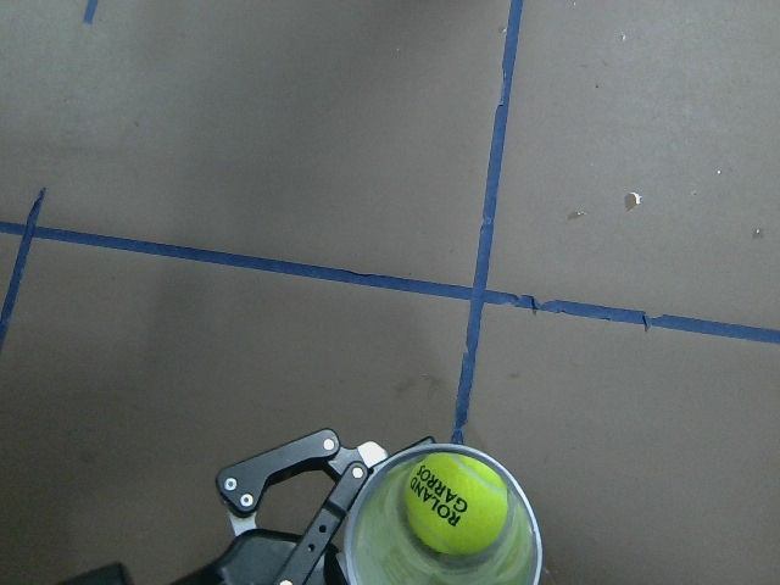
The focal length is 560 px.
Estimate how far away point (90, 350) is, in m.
0.474
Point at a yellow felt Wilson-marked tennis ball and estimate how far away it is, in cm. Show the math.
Position in the image: (453, 494)
Endpoints: (444, 553), (466, 456)
Size in pixels = sqrt((466 - 444)**2 + (553 - 456)**2) = 99 px
Actual size ~ 4.3 cm
Distance = focal length * actual size / size in pixels = 560 * 4.3 / 99 = 24.3 cm
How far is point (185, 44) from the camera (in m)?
0.515
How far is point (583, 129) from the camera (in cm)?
45.5
